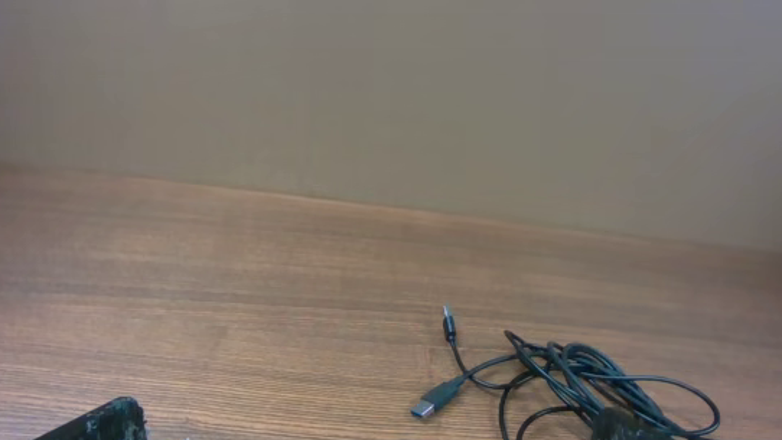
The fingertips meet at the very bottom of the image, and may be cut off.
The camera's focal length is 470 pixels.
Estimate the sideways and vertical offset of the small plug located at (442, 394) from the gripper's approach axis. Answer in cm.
It's 4.8 cm right and 15.9 cm down.

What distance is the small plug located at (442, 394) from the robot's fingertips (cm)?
25.0 cm in a straight line.

